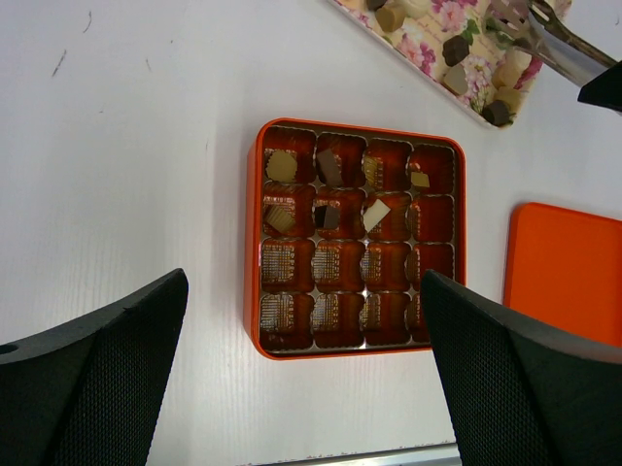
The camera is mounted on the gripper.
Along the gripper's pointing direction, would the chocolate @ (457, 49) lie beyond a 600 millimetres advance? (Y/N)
N

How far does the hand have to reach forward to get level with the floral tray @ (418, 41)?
0.315 metres

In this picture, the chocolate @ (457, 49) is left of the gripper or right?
right

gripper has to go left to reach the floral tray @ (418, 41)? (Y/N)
N

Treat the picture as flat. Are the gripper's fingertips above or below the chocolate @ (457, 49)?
below

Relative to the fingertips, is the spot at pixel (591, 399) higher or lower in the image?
lower

